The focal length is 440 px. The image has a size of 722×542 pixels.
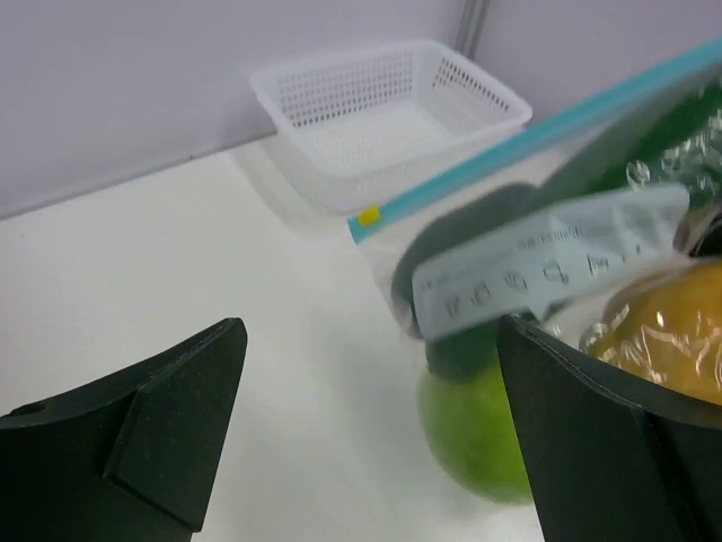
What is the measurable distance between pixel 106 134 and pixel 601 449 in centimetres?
67.0

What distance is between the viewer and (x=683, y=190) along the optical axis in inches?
5.82

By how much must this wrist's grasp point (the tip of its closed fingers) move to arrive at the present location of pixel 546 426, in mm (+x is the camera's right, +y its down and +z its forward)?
(44, 19, -41)

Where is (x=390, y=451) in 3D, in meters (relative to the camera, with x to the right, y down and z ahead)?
(0.023, 0.170, 0.416)

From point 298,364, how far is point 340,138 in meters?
0.406

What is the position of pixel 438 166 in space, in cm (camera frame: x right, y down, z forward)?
(10.0, -14.7, 61.5)

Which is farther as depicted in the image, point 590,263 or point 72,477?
point 590,263

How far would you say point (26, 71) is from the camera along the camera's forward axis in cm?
48.7

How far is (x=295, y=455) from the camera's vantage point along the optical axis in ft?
1.330

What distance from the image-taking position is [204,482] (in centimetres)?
11.5

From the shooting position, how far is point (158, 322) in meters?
0.480

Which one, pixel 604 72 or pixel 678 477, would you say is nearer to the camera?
pixel 678 477

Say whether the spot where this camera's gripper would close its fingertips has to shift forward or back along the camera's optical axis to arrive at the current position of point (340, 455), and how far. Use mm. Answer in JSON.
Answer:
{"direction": "forward", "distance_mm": 259}

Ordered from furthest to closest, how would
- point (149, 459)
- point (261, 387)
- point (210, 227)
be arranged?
point (210, 227)
point (261, 387)
point (149, 459)

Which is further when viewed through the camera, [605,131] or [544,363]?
[605,131]

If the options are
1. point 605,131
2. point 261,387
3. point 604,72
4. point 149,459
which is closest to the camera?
point 149,459

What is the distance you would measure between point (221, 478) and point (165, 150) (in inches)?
18.66

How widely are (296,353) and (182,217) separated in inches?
10.18

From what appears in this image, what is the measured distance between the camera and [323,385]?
0.452 metres

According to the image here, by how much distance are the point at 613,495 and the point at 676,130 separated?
0.123 meters

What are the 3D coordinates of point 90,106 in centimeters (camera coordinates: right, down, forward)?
(-34.7, -20.7, 54.8)

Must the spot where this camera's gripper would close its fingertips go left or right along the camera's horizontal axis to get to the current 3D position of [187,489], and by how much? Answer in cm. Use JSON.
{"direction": "left", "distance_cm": 4.4}

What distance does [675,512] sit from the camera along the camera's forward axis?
6.4cm

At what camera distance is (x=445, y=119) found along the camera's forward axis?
769 millimetres

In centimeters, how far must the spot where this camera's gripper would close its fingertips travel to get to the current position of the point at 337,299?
37.2

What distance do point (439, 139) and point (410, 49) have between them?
0.161 metres

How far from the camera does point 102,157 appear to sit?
59.7 cm
